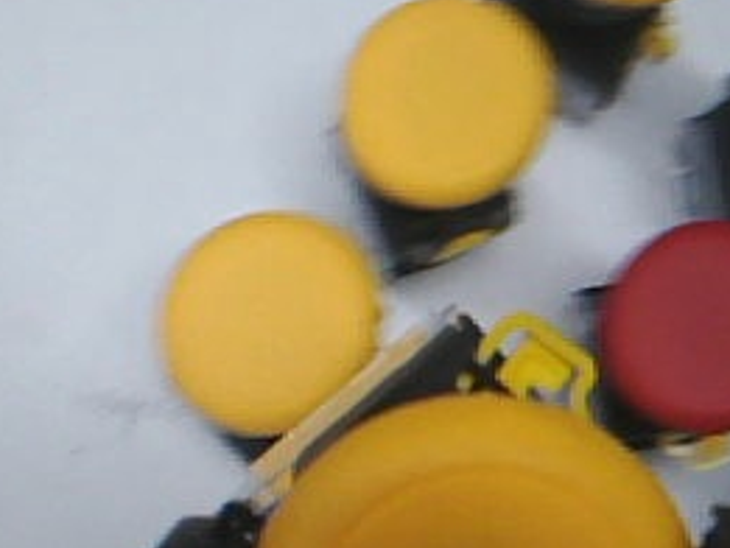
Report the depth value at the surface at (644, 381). 23.6 centimeters
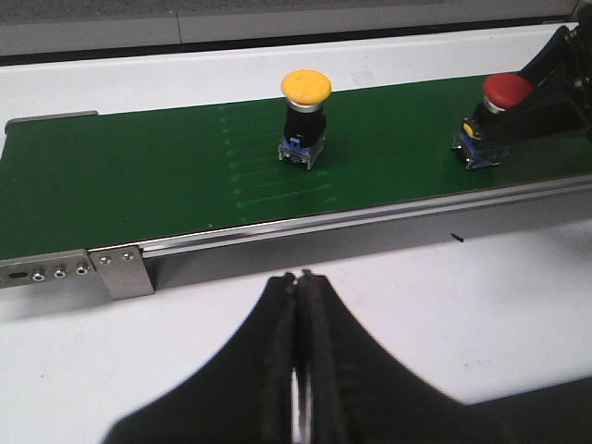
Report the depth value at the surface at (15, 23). 53.4 centimeters
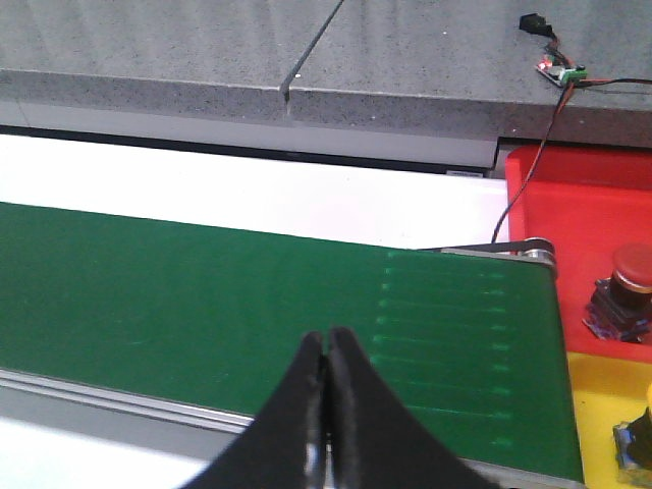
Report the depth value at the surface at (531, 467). 25.2 centimeters
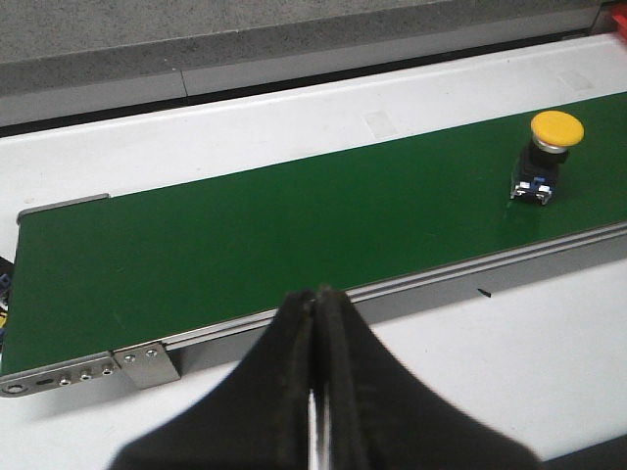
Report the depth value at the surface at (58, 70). 54.0 centimeters
